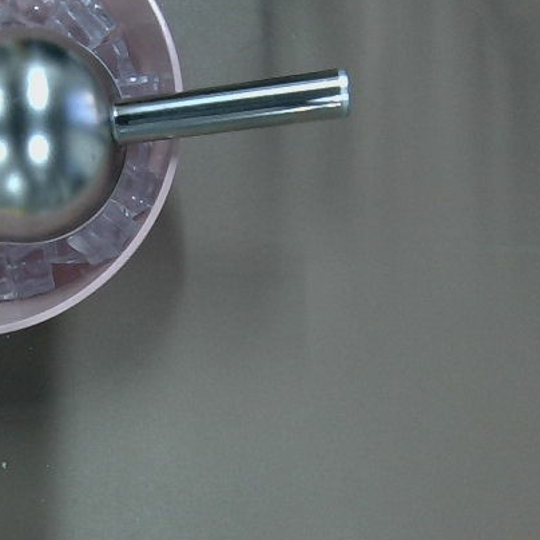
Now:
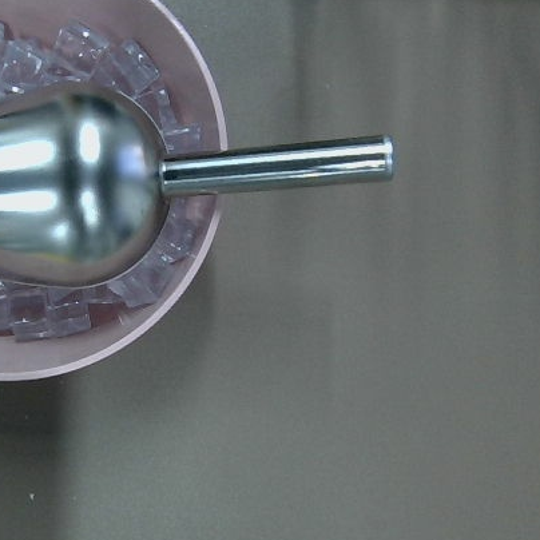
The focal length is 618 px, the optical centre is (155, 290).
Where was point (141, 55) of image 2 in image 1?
[96, 5]
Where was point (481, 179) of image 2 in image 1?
[453, 129]
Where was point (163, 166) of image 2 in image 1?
[115, 111]
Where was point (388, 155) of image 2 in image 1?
[343, 89]
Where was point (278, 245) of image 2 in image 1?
[248, 202]
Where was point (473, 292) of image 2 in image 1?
[448, 244]
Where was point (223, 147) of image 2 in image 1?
[178, 91]
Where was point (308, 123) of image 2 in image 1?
[275, 76]
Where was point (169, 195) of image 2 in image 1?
[123, 142]
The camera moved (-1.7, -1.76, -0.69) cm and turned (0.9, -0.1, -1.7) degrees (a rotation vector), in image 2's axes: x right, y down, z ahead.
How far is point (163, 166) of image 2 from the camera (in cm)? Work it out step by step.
Match in image 1: (115, 111)
Lens distortion: small
Corrected for the turn = (115, 111) rotated by (-0.9, 0.1, 1.7) degrees = (121, 120)
Parallax in y = 120 - 166 = -46 px
Pixels from centre = 120 - 290 = -170 px
Depth = (focal length * move down - pixels from centre * move ahead) / parallax = (618 * (-1.76) - (-170) * (-0.69)) / (-46) = (-1087.68 - 117.3) / (-46) = -1204.98 / (-46) = 26.2 cm
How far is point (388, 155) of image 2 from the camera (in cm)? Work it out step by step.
Match in image 1: (343, 89)
Lens distortion: small
Corrected for the turn = (343, 89) rotated by (-0.9, 0.1, 1.7) degrees = (349, 105)
Parallax in y = 105 - 155 = -50 px
Pixels from centre = 105 - 290 = -185 px
Depth = (focal length * move down - pixels from centre * move ahead) / parallax = (618 * (-1.76) - (-185) * (-0.69)) / (-50) = (-1087.68 - 127.65) / (-50) = -1215.33 / (-50) = 24.3 cm
